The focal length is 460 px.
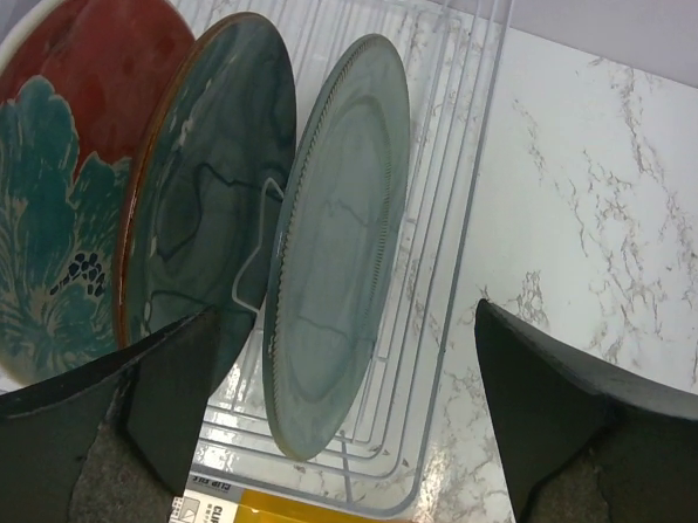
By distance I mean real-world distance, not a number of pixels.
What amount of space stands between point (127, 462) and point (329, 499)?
290 millimetres

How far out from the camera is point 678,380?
37.6cm

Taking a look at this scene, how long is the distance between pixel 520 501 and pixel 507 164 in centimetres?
33.7

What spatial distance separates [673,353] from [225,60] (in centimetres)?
40.9

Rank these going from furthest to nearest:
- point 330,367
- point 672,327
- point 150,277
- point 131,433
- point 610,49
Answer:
1. point 610,49
2. point 672,327
3. point 330,367
4. point 150,277
5. point 131,433

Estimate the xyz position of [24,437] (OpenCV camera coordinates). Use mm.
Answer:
(-44, 24, 62)

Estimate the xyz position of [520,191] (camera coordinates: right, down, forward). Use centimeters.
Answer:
(14.9, -6.1, 39.6)

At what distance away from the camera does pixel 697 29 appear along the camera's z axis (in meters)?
0.367

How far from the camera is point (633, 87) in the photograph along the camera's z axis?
0.421 metres

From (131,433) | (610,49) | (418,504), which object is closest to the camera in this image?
(131,433)

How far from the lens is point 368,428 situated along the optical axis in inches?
13.93

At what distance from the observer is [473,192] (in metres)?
0.392

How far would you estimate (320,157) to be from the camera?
7.13 inches

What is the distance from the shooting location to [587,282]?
386 millimetres

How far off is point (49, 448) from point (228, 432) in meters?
0.301

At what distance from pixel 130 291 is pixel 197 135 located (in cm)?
7.4

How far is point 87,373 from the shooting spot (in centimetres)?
9.1

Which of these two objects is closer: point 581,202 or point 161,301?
point 161,301

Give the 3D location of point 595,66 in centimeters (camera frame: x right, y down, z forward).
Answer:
(23.0, -18.3, 42.1)

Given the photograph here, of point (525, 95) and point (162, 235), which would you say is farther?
point (525, 95)

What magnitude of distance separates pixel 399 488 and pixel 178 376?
11.28 inches

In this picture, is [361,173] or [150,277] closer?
[150,277]

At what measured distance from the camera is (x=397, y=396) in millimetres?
360
